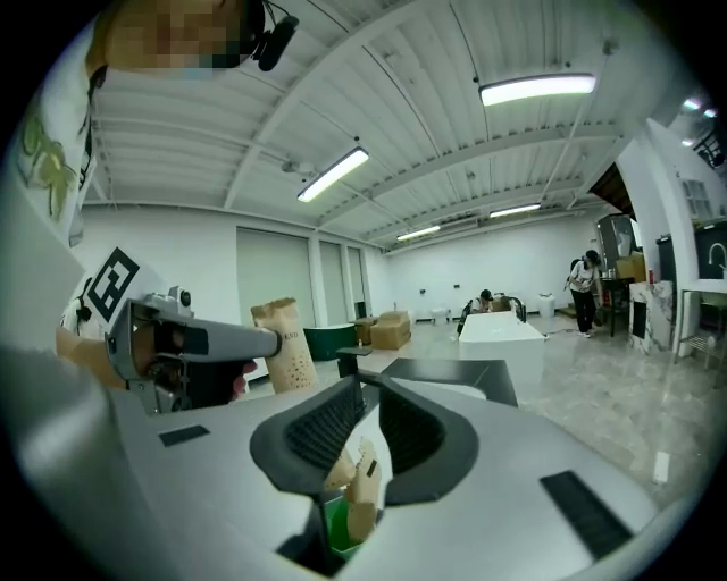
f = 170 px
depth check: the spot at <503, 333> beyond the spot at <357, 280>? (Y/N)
N.
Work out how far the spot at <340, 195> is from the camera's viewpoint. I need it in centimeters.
About 302 cm.
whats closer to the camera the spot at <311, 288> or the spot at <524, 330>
The spot at <524, 330>.
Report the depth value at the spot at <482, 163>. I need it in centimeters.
About 219 cm.
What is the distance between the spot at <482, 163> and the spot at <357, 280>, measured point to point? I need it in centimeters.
About 413 cm.
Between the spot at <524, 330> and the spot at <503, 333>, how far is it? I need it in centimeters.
About 23 cm.
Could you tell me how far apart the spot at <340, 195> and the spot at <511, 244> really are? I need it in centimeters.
About 470 cm.
